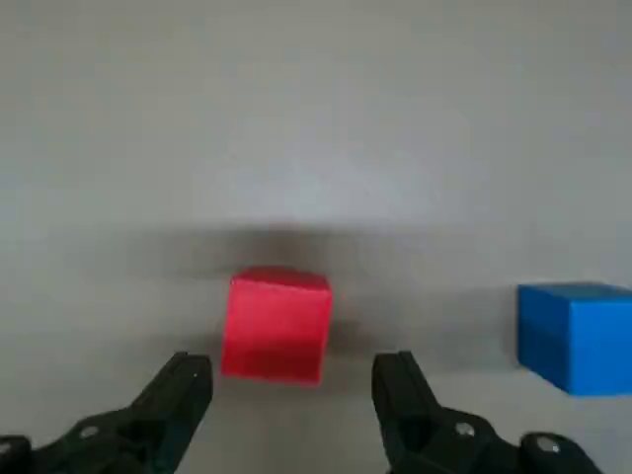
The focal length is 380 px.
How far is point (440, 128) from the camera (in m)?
0.229
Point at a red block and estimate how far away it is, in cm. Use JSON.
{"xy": [277, 326], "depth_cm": 18.2}
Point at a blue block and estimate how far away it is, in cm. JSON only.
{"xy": [576, 336], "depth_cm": 19.0}
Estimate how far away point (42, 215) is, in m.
0.222
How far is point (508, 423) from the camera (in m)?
0.239
